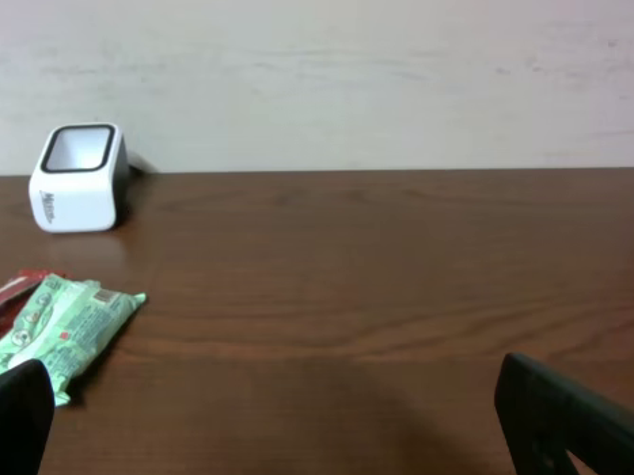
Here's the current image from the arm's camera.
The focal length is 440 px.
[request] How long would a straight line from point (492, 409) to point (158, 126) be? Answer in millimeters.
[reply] Approximately 492 mm.
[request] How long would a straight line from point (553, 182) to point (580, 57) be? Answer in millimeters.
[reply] Approximately 151 mm.
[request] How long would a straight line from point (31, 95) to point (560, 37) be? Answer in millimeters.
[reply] Approximately 654 mm.
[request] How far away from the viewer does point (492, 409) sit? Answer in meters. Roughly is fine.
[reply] 0.29 m or so.
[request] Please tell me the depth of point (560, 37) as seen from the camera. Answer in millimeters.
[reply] Estimated at 552 mm.
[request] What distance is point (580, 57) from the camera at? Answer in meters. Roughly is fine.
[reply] About 0.57 m from the camera.
